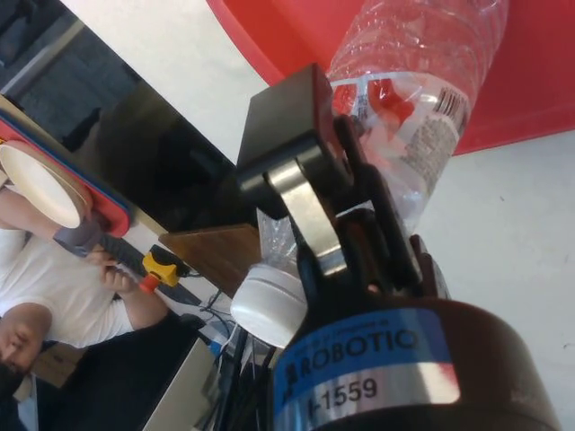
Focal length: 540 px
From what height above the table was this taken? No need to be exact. The lens's height over the table is 27 cm.
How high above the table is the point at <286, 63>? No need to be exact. Relative to the table, the height of the point at <286, 63> is 2 cm.
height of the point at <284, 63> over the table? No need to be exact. Relative to the table, the height of the point at <284, 63> is 2 cm.
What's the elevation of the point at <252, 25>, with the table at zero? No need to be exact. Measured up from the table, the point at <252, 25> is at 2 cm.
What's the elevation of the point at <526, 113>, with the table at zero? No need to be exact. The point at <526, 113> is 0 cm above the table.
